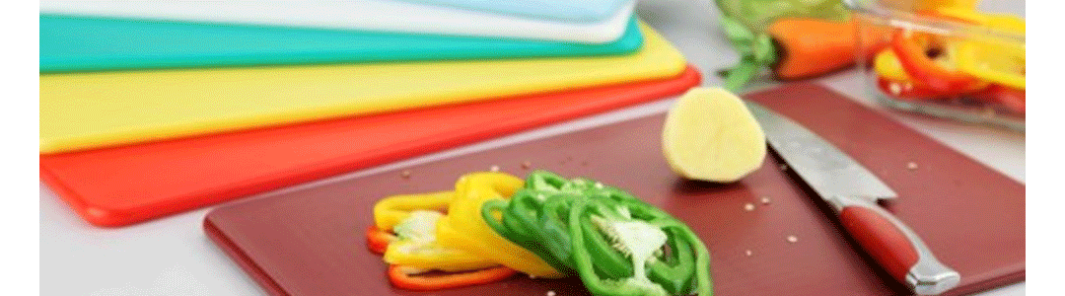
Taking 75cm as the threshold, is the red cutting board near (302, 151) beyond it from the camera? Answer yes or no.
yes
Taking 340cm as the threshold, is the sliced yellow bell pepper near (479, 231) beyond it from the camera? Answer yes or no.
no
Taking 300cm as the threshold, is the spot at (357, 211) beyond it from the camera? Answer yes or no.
no
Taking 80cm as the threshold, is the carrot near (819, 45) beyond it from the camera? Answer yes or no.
yes
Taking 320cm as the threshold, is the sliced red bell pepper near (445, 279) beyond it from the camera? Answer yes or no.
no
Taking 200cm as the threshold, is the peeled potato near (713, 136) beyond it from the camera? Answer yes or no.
no
